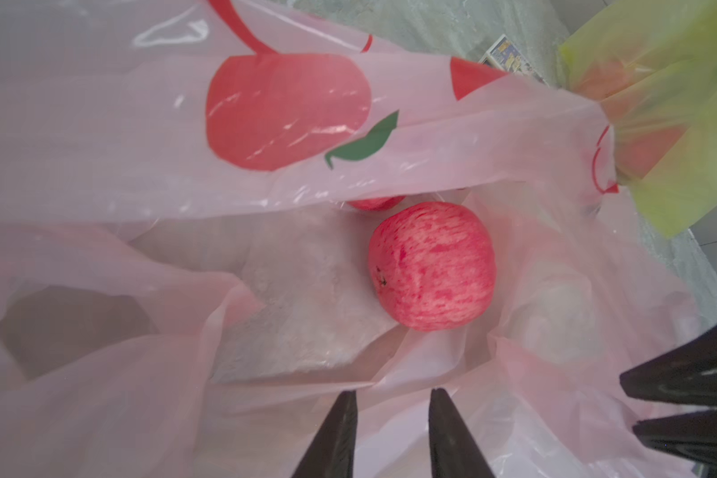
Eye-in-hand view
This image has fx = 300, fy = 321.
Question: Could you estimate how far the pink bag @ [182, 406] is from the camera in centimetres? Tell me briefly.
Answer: I'd estimate 14.0 centimeters.

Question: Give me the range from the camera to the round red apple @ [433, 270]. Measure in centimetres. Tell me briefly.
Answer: 17.0 centimeters from the camera.

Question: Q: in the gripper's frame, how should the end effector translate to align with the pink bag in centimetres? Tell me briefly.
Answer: About 10.0 centimeters to the left and 4.5 centimeters down.

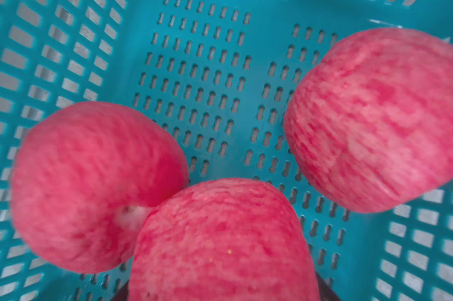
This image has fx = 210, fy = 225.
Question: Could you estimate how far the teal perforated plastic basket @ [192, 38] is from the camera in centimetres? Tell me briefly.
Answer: I'd estimate 15.3 centimeters.

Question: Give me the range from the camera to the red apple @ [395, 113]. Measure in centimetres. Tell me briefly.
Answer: 7.0 centimeters from the camera.

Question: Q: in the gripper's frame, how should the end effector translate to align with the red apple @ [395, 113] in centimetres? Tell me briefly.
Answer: About 5.5 centimeters to the right and 6.7 centimeters up.

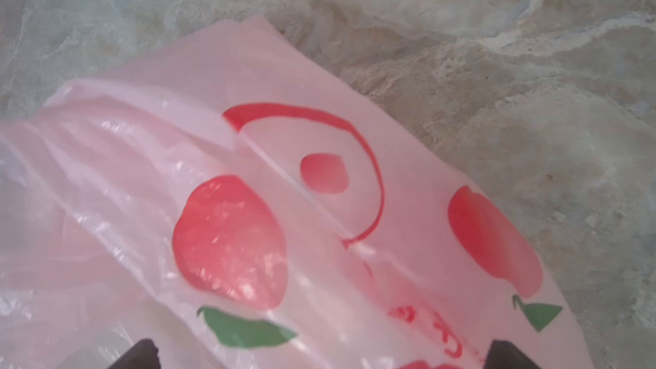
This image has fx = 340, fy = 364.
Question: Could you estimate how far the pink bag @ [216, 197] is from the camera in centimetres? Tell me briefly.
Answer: I'd estimate 13.3 centimeters.

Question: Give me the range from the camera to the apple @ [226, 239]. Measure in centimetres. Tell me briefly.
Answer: 13.1 centimeters from the camera.

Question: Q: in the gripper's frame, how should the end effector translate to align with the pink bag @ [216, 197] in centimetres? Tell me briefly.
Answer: About 4.2 centimeters to the left and 1.6 centimeters up.

